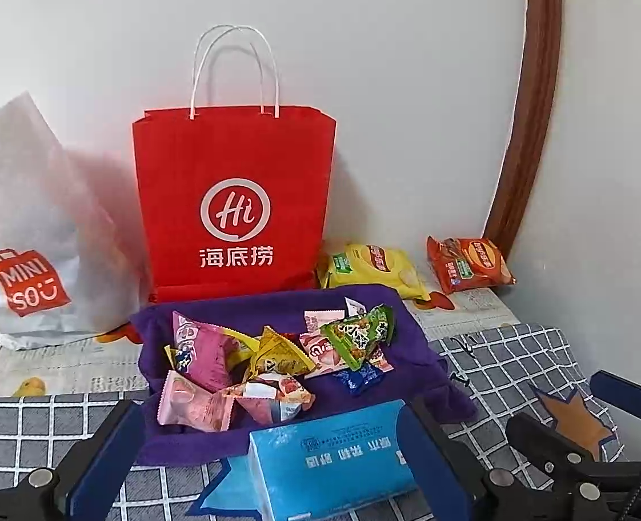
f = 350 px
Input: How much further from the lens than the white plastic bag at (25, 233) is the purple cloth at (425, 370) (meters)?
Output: 0.128 m
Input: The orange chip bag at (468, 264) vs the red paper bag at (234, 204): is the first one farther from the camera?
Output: yes
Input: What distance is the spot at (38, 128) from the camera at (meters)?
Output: 0.259 m
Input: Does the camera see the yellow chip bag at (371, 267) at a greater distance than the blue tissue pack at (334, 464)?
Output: yes
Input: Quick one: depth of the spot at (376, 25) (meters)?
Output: 0.446 m
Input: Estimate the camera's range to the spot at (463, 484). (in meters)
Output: 0.068 m
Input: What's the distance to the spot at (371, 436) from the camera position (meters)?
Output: 0.279 m
